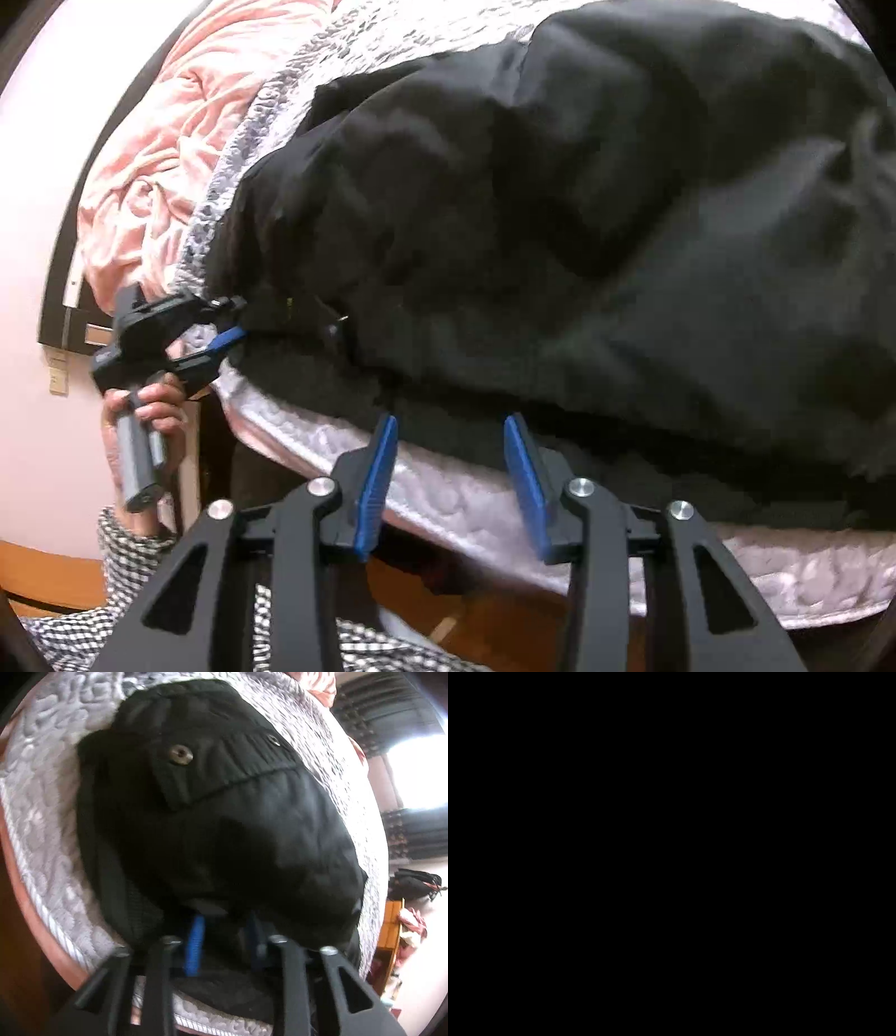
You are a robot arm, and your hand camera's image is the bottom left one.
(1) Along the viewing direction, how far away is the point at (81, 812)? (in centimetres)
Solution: 8.4
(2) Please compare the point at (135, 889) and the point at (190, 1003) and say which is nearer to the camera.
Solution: point at (135, 889)
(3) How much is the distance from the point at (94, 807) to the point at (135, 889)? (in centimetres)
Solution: 6.3
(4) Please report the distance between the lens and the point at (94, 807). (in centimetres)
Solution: 8.6
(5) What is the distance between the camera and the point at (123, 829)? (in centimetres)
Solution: 9.2
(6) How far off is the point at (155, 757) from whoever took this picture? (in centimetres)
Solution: 7.8
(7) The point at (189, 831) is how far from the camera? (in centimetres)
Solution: 9.0
